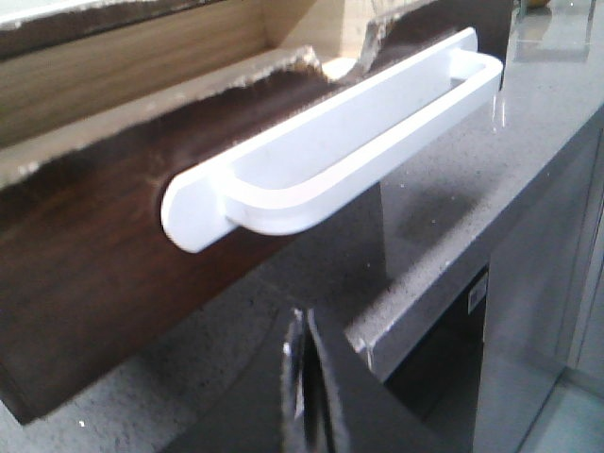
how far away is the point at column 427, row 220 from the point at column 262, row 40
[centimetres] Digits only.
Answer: 22.5
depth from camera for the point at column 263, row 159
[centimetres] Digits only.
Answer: 16.5
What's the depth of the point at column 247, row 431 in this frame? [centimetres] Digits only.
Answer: 6.4
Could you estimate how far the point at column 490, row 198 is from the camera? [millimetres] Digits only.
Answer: 402
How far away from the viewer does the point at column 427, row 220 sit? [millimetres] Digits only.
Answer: 392
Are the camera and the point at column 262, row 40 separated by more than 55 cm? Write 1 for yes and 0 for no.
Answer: 0
